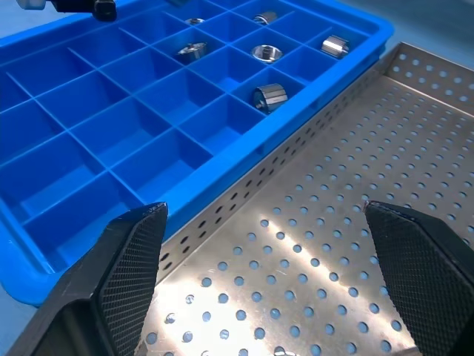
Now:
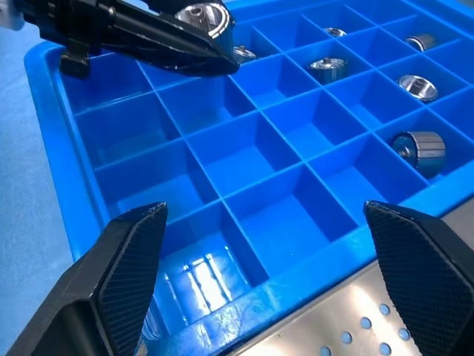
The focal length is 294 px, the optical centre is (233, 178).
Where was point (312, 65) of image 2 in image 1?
[179, 52]
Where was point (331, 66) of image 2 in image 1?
[193, 49]
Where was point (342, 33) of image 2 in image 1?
[201, 21]
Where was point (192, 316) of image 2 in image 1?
hidden
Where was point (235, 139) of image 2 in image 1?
[119, 125]
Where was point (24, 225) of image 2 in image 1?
out of view
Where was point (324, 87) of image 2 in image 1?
[187, 66]
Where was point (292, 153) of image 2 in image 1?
[164, 122]
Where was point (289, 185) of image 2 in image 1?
[171, 150]
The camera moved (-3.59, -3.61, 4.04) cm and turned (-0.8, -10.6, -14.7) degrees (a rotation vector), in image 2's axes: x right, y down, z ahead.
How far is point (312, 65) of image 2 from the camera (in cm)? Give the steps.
In image 1: (179, 52)
Lens distortion: small
Without the rotation = (179, 52) rotated by (0.8, 10.6, 14.7) degrees = (267, 45)
Parallax in x = 267 - 312 = -45 px
Pixels from centre = 267 - 233 = 34 px
Depth = (focal length * move right - pixels from centre * move ahead) / parallax = (294 * (-3.59) - 34 * 4.04) / (-45) = (-1055.46 - 137.36) / (-45) = -1192.82 / (-45) = 26.5 cm
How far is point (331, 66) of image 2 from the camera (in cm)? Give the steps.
In image 1: (193, 49)
Lens distortion: small
Without the rotation = (193, 49) rotated by (0.8, 10.6, 14.7) degrees = (282, 45)
Parallax in x = 282 - 331 = -49 px
Pixels from centre = 282 - 233 = 49 px
Depth = (focal length * move right - pixels from centre * move ahead) / parallax = (294 * (-3.59) - 49 * 4.04) / (-49) = (-1055.46 - 197.96) / (-49) = -1253.42 / (-49) = 25.6 cm
